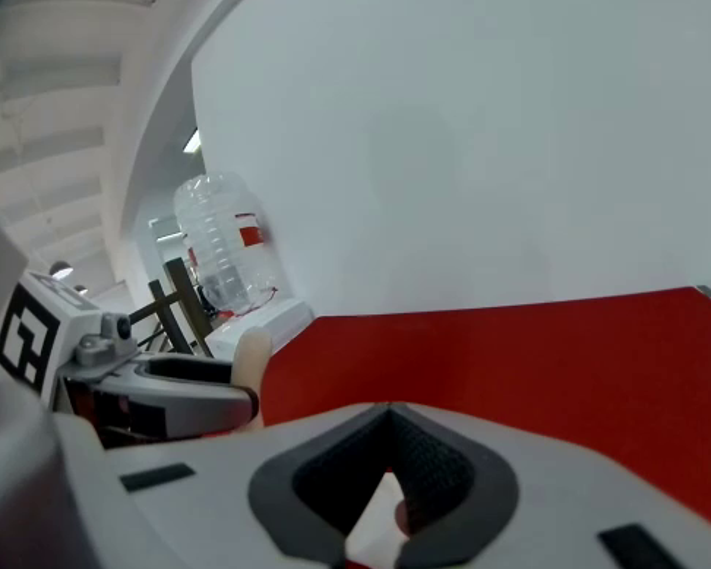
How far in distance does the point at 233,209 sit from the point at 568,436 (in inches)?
34.51

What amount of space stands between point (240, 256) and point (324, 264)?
0.254m

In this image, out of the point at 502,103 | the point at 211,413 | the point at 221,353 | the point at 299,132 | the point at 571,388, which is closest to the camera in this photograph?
the point at 211,413

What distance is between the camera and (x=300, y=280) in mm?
759

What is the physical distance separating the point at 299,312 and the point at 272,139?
56.5cm

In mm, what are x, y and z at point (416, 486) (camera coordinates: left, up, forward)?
(-23, -85, 70)

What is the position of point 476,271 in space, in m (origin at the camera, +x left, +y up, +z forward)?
(-0.283, 0.033, 0.474)

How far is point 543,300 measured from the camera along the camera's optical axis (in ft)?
1.341

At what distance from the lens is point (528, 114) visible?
30.5 centimetres

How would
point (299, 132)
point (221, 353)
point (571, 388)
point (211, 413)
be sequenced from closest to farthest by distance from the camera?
point (211, 413), point (571, 388), point (299, 132), point (221, 353)

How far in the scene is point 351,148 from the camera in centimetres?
51.8

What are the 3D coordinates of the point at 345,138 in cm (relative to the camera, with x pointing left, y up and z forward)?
(3.2, 37.4, 51.5)

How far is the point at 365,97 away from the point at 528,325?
0.647m

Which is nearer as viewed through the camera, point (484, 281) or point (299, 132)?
point (484, 281)

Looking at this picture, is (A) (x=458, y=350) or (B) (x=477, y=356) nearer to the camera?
(B) (x=477, y=356)

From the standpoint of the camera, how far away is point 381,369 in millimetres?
419

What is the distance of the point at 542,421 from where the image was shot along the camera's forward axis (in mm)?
193

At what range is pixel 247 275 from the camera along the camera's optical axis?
68.5 centimetres

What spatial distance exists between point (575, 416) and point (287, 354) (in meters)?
0.637

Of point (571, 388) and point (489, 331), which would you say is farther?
point (489, 331)

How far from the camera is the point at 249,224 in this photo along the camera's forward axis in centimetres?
65.1

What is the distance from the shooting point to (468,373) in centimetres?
32.6

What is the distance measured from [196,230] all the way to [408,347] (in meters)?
0.664
